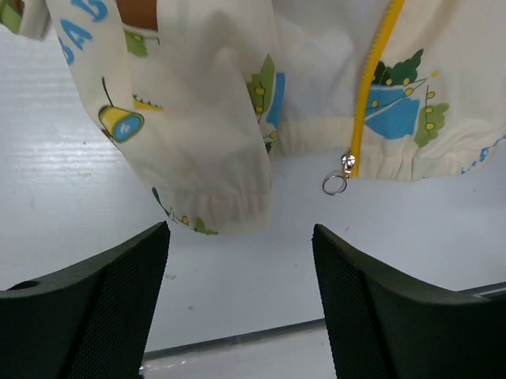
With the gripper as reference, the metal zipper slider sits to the right.
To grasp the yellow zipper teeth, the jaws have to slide right.
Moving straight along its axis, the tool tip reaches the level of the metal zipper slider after 0.101 m.
